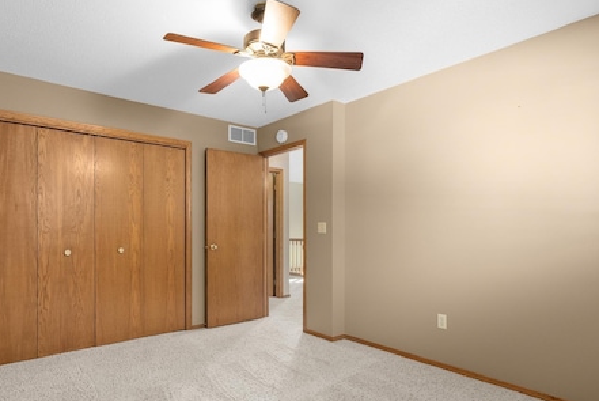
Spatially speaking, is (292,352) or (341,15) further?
(292,352)

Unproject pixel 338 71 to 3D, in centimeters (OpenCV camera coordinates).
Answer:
(31, -104, 305)

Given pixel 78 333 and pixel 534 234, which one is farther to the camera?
pixel 78 333

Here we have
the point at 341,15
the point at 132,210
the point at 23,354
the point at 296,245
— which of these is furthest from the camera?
the point at 296,245

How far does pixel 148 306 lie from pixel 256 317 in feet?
4.34

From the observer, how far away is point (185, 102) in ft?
12.1

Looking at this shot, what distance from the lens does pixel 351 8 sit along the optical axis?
2247mm

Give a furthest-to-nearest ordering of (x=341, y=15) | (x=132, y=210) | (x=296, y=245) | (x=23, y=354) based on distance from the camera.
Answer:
(x=296, y=245)
(x=132, y=210)
(x=23, y=354)
(x=341, y=15)

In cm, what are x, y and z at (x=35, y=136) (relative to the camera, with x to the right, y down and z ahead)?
(-231, -55, 302)

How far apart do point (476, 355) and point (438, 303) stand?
46 cm

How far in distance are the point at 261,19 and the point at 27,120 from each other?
88.6 inches

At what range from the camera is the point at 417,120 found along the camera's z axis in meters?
3.22

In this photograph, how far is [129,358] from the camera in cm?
288

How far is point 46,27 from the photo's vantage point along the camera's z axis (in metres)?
2.33

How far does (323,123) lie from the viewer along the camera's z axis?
149 inches

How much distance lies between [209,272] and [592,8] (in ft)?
12.3

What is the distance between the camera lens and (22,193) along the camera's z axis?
2900 mm

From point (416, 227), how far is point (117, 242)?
2847 millimetres

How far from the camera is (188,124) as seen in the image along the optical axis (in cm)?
401

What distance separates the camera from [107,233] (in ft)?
10.9

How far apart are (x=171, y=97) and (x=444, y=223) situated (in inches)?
110

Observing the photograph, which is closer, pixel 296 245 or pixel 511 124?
pixel 511 124

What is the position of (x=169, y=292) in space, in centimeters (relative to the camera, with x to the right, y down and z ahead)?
(-143, 102, 368)
